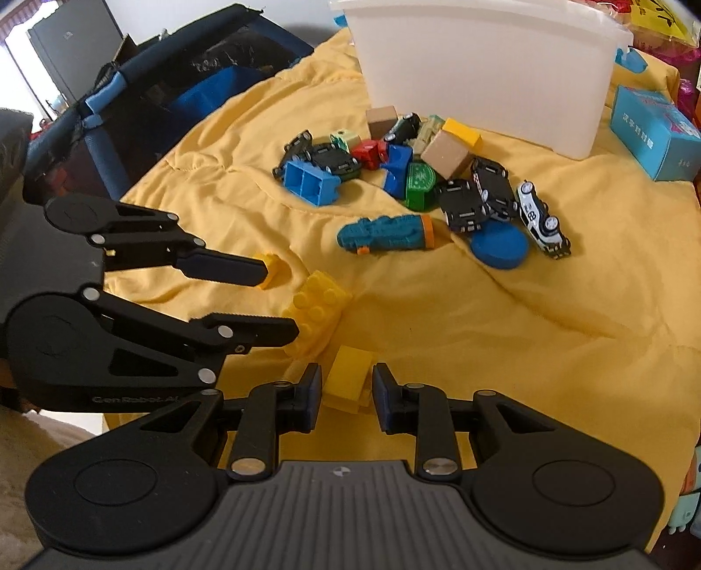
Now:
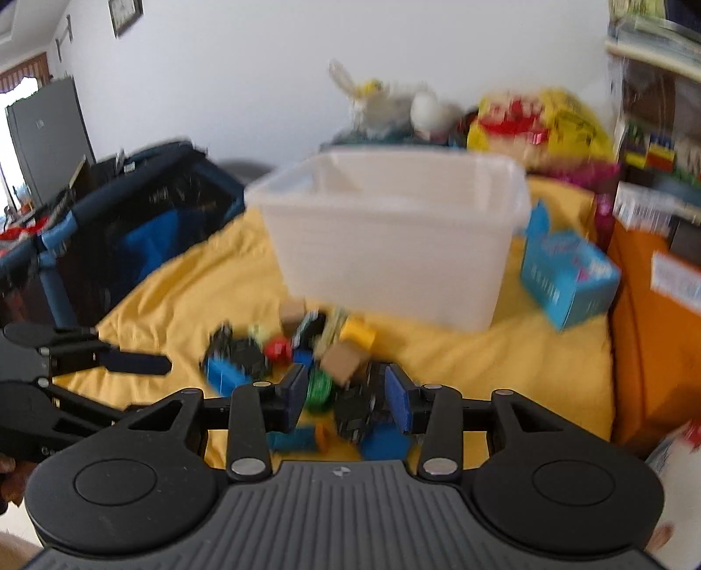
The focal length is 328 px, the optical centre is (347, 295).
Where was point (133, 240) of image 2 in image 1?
[186, 99]
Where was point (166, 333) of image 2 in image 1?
[232, 155]
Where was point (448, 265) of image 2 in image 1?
[554, 73]
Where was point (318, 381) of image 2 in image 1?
[420, 172]
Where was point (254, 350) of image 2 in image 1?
[340, 152]
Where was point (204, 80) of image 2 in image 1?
out of view
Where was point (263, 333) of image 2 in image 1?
[349, 137]
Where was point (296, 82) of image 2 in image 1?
out of view
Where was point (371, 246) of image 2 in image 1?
[473, 46]
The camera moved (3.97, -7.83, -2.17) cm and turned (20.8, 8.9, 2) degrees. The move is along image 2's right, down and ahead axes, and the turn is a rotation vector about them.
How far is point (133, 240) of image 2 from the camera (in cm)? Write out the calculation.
Match in image 1: (186, 99)
Lens distortion: too large to triangulate
Depth ≈ 68.6 cm
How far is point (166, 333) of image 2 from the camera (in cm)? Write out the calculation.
Match in image 1: (232, 155)
Lens distortion: too large to triangulate
Depth ≈ 37.2 cm
